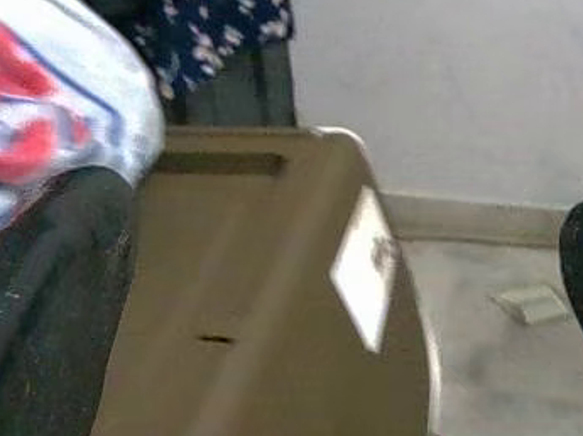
Prompt: Which has the larger distance to the camera, the surface at (352, 382) or the surface at (16, 158)?
Response: The surface at (352, 382)

Prompt: The surface at (5, 418) is it farther from camera than the surface at (293, 159)?
Response: No

Prompt: the depth at the surface at (114, 134)?
Response: 34.2 centimeters

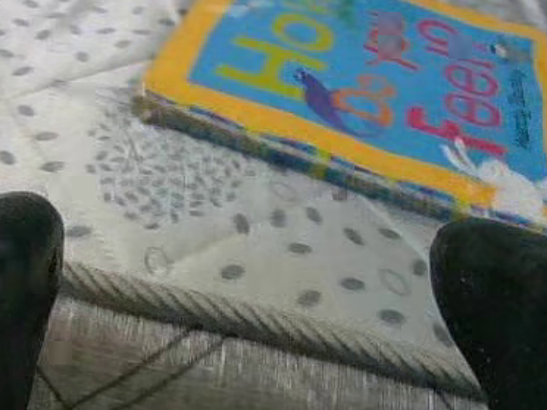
Prompt: Which has the larger distance to the camera, the surface at (159, 241) or the surface at (215, 65)?
Response: The surface at (215, 65)

Prompt: The surface at (322, 91) is it farther from camera than the surface at (524, 338)?
Response: Yes

Prompt: the depth at the surface at (152, 312)?
Response: 18.6 centimeters

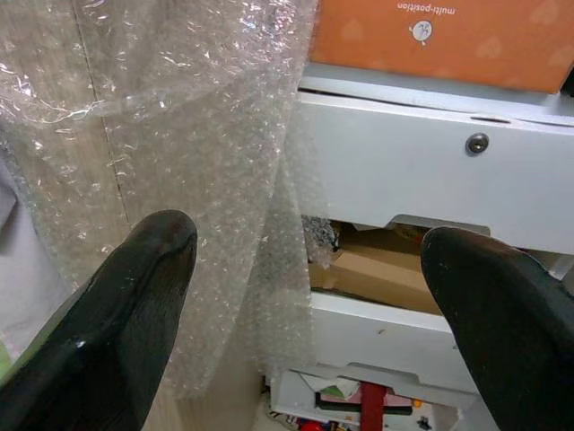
Prompt: Which has the larger distance to the camera, the surface at (265, 382) or the surface at (43, 136)?
Response: The surface at (265, 382)

Prompt: The surface at (524, 118) is it farther from camera than the surface at (78, 215)?
Response: Yes

Prompt: the depth at the surface at (527, 274)?
Response: 6.7 centimeters

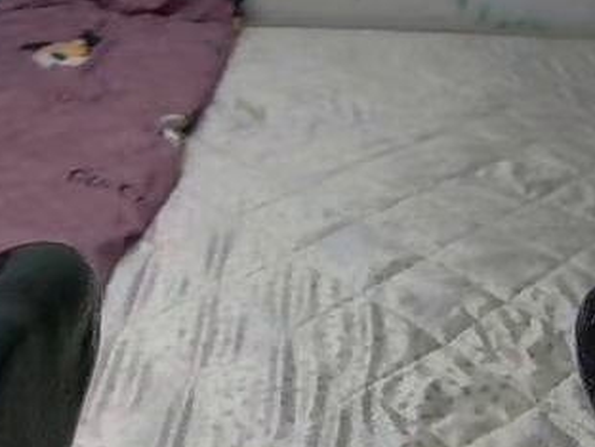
Prompt: Which has the larger distance to the camera, the surface at (229, 211) or the surface at (163, 16)?
Response: The surface at (163, 16)

Prompt: The surface at (449, 293) is it farther from camera than the surface at (27, 365)?
Response: Yes

Prompt: the depth at the surface at (428, 176)?
Response: 91.5 centimeters

